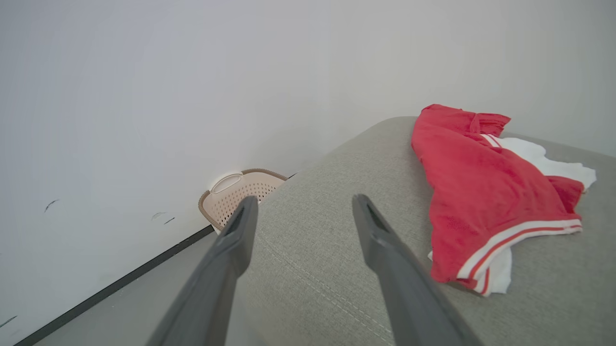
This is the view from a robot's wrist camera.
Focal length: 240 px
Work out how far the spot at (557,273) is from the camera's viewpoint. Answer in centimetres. roughly 19.8 centimetres
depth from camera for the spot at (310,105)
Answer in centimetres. roughly 96.0 centimetres
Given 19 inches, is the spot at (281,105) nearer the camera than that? no
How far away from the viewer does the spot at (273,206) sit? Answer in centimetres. roughly 33.9 centimetres
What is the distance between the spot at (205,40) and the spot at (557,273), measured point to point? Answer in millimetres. roughly 783 millimetres
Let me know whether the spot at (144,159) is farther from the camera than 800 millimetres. no
